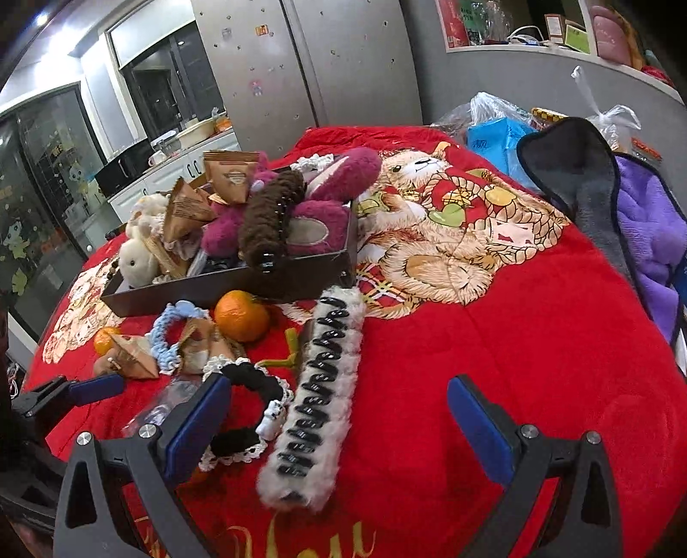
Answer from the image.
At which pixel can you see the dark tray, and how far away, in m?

(241, 283), 0.18 m

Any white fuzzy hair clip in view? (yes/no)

yes

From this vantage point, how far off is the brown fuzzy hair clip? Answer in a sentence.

In this image, the depth of the brown fuzzy hair clip is roughly 0.17 m.

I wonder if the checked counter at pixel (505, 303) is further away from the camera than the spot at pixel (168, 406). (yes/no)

I can't find the checked counter in this picture.

